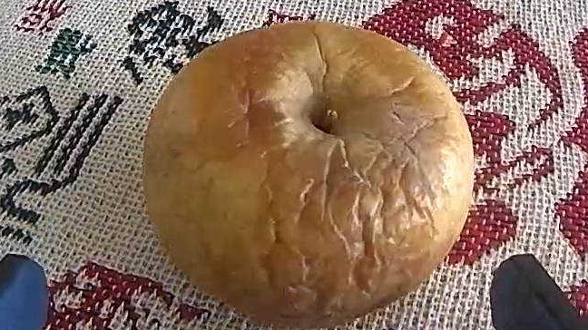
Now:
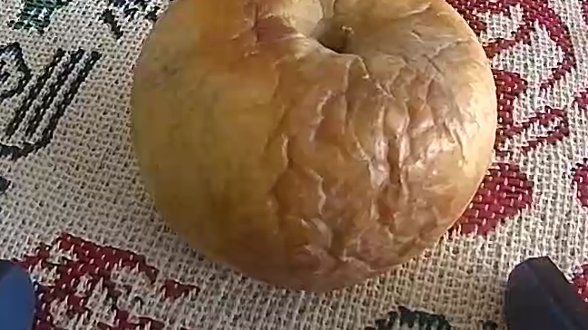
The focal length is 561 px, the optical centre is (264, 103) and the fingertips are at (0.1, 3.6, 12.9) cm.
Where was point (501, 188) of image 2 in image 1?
[487, 222]
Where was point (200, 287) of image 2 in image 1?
[211, 311]
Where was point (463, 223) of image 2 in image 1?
[450, 255]
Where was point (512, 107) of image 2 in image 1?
[500, 147]
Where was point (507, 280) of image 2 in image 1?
[490, 303]
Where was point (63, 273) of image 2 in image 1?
[88, 297]
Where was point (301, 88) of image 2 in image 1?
[286, 177]
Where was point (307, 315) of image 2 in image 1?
out of view
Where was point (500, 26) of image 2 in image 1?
[492, 71]
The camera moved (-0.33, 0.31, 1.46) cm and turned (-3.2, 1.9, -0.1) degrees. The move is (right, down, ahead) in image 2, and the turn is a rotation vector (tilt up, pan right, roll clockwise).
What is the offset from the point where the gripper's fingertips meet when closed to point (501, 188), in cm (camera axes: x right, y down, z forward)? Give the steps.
Same point in image 1: (487, 222)
Lens distortion: significant, but it mostly cancels in the depth
Without the rotation = (487, 222) rotated by (3.2, -1.9, 0.1) degrees = (463, 189)
Shift in x = 463 - 501 = -38 px
Pixels from centre = 463 - 264 = 199 px
Depth = (focal length · move right - pixels from centre · move ahead) / shift = (561 · (-0.33) - 199 · 1.46) / (-38) = (-185.13 - 290.54) / (-38) = -475.67 / (-38) = 12.5 cm
Right of the camera ≈ 5.7 cm
Down from the camera ≈ 2.0 cm
Offset = (right, down, depth) - fingertips = (5.7, 2.0, 12.5) - (0.1, 3.6, 12.9) = (5.6, -1.6, -0.4) cm
Between the fingers? no
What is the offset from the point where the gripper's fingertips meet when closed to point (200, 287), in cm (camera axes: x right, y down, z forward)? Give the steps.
Same point in image 1: (211, 311)
Lens distortion: too large to triangulate
Estimated depth ≈ 11.6 cm
Right of the camera ≈ -1.4 cm
Down from the camera ≈ 4.0 cm
Offset = (right, down, depth) - fingertips = (-1.4, 4.0, 11.6) - (0.1, 3.6, 12.9) = (-1.5, 0.4, -1.3) cm
Between the fingers? yes
